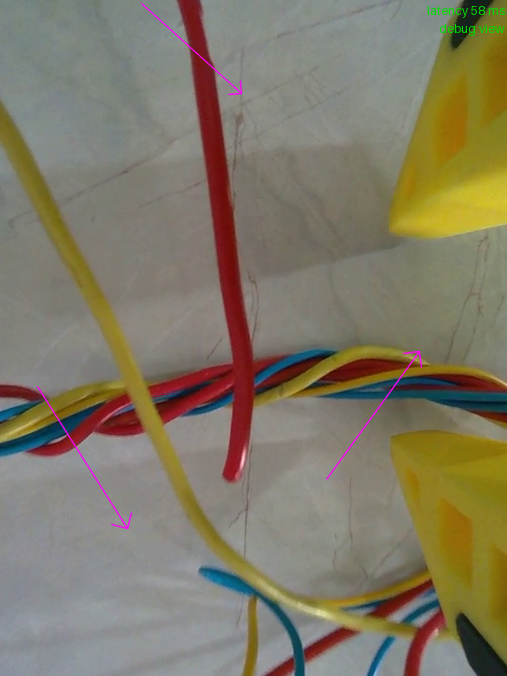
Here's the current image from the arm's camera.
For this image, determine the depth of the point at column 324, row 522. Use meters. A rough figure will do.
0.11m

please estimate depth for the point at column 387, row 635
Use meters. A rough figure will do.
0.12m

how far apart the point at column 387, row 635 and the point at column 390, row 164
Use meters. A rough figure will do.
0.13m

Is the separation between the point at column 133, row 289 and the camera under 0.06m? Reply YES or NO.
NO

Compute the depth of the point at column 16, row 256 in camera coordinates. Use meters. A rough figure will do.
0.10m

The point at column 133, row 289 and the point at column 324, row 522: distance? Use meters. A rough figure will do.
0.08m

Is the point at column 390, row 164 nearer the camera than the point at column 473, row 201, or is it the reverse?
the point at column 473, row 201

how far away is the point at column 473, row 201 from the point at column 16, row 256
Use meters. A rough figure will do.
0.10m

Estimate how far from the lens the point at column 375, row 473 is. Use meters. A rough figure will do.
0.11m

